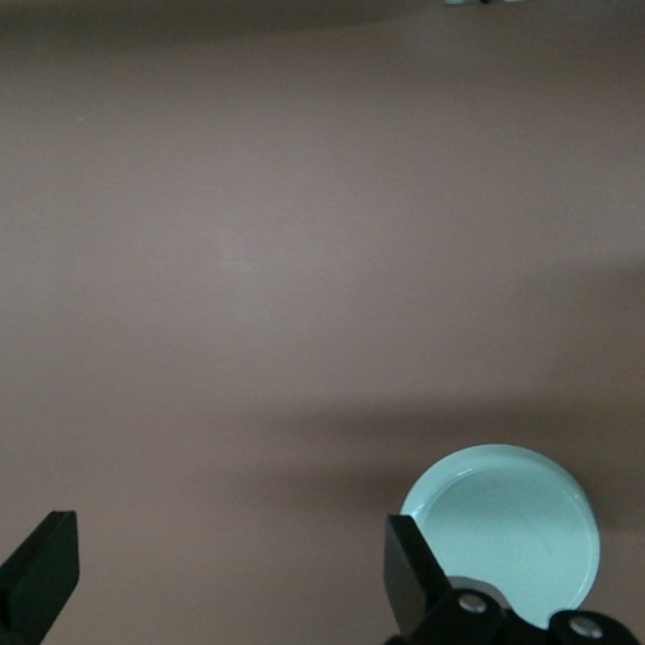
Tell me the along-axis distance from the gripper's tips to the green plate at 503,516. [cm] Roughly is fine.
29cm

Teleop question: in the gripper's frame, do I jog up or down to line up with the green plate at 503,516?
down

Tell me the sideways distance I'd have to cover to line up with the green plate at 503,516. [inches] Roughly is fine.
9in to the right

